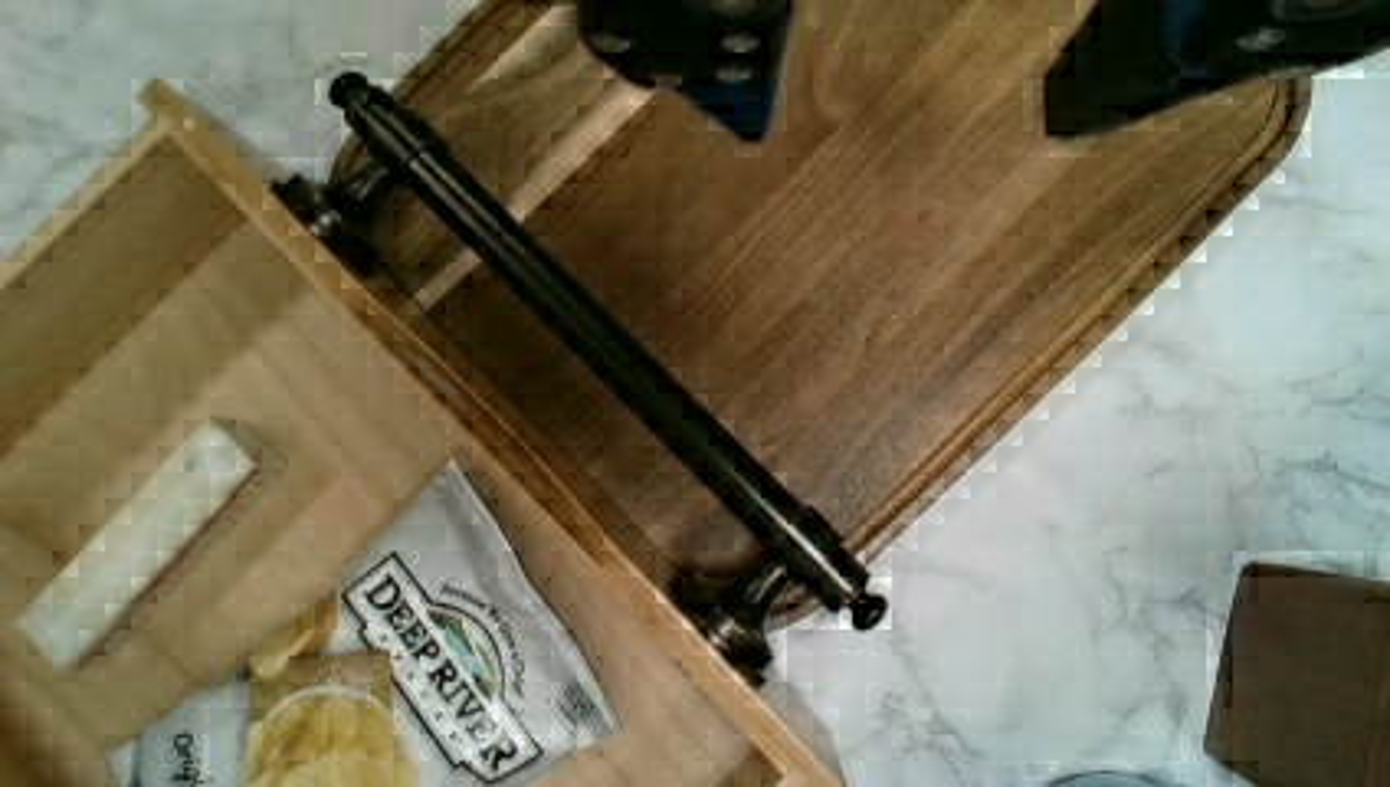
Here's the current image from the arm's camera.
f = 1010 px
* **the white block width (inches):** 1
* **the drawer at pixel (x=149, y=329) → the chips bag at pixel (x=444, y=673) length (inches):** 8
* **longest side of the white block (inches):** 5
